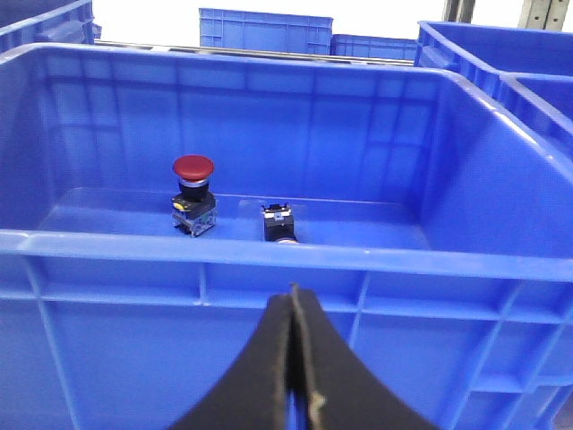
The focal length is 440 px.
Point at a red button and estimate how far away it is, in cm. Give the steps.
Pixel: (193, 167)
Endpoints: (173, 168), (213, 168)
Apparent size = 213 - 173 = 40 px
Real size: about 3.6 cm
Depth = focal length * real size / apparent size = 440 * 3.6 / 40 = 39.6 cm
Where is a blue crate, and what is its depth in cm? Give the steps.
Pixel: (226, 29)
Endpoints: (199, 27), (331, 36)
Apparent size = sqrt((331 - 199)^2 + (36 - 27)^2) = 132 px
Real size: about 31.7 cm
Depth = focal length * real size / apparent size = 440 * 31.7 / 132 = 105.7 cm
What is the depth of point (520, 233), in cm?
29.8
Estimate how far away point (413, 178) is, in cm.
48.4
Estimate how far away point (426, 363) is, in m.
0.21
